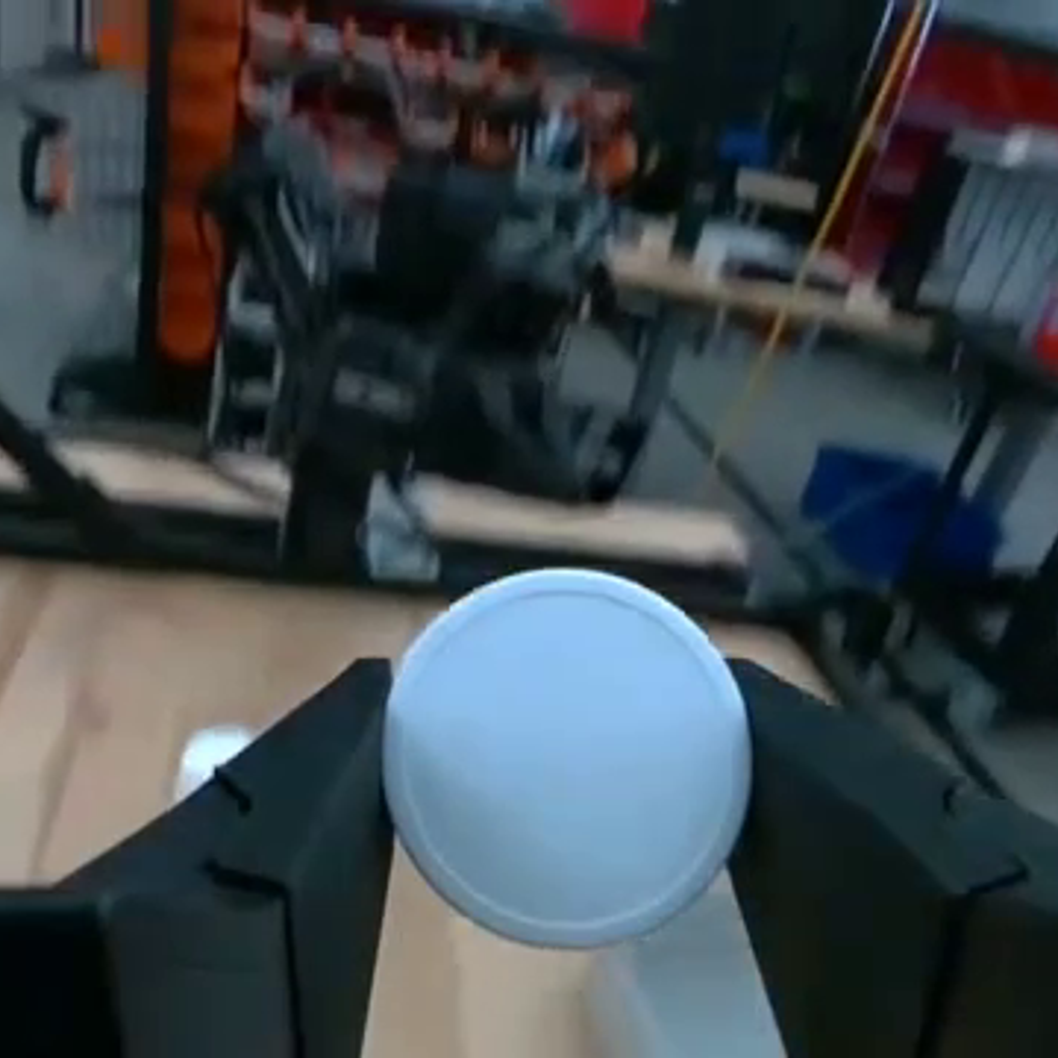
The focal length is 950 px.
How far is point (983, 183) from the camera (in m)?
2.318
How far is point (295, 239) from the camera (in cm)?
64.9
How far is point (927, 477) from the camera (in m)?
2.772
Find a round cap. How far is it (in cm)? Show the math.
Position in the image: (562, 718)
Opposite edges: (567, 571), (567, 944)
Span in the image = 944 − 571 = 373 px
True span ≈ 3.4 cm
Depth = focal length × true span ÷ span in the image = 950 × 3.4 ÷ 373 = 8.7 cm
